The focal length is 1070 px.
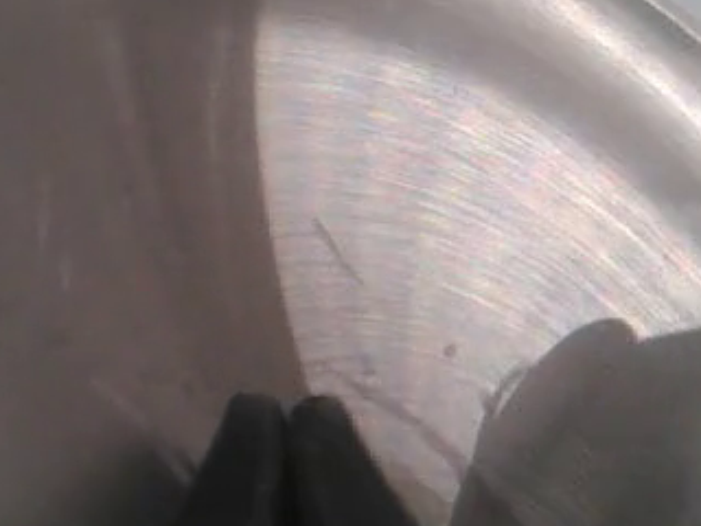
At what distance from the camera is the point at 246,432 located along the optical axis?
10.6cm

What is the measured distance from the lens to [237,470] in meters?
0.098

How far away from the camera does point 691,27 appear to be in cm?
20.7

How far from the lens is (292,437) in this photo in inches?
4.16

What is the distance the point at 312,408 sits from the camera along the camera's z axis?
114 mm
